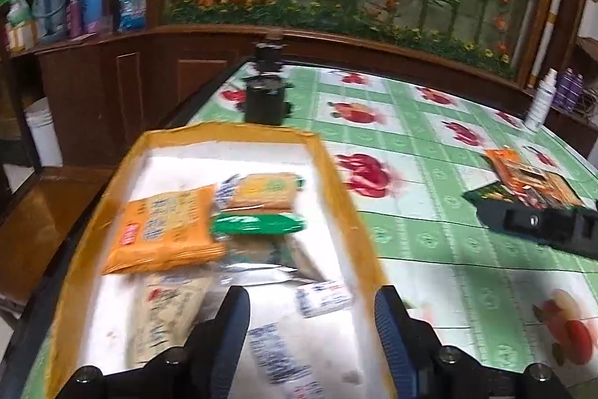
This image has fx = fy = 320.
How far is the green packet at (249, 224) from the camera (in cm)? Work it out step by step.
True size ≈ 6.4 cm
Edges: (211, 225), (305, 223)
Size in the image = √((305 - 211)² + (225 - 223)²) = 94 px
Depth = focal length × true size / size in the image = 320 × 6.4 / 94 = 21.8 cm
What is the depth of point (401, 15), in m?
1.19
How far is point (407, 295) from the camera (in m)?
0.24
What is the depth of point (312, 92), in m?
0.55
